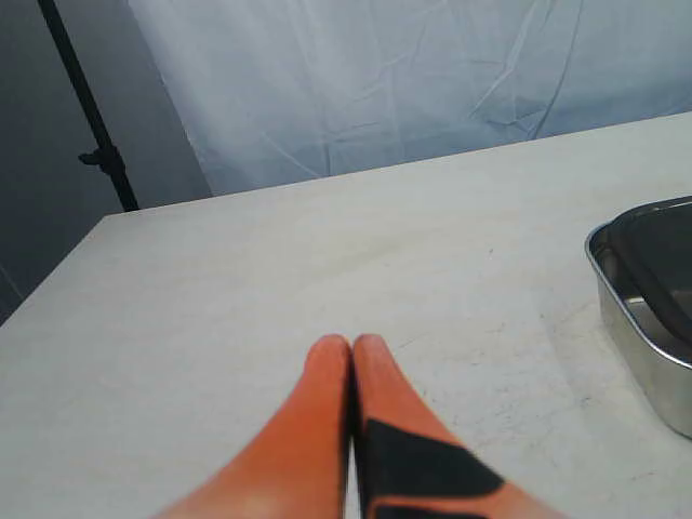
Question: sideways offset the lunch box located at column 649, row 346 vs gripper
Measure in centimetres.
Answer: With respect to the gripper tips, the lateral displacement of the lunch box located at column 649, row 346 is 15.7 centimetres to the right.

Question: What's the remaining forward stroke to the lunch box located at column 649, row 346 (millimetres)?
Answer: The approach-axis offset between the TCP and the lunch box located at column 649, row 346 is 141 millimetres.

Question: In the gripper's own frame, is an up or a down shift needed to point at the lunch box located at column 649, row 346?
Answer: In the gripper's frame, the vertical direction toward the lunch box located at column 649, row 346 is down.

